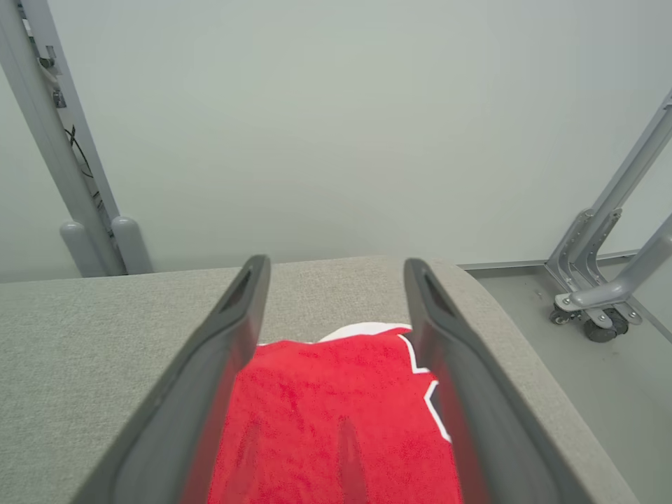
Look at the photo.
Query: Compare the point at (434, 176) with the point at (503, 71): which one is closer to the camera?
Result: point at (503, 71)
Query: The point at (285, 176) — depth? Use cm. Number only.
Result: 58.7
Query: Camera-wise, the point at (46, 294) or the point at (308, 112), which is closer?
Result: point at (46, 294)
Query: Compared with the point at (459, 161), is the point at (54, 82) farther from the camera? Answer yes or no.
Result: no
